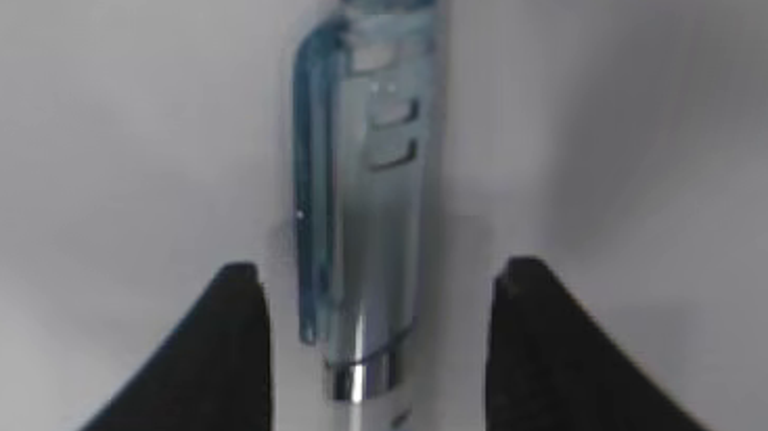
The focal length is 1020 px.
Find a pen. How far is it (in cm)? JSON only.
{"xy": [375, 304], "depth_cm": 12.3}
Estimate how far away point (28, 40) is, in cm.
12.2
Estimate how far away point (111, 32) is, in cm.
12.1
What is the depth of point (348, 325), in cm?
12.5
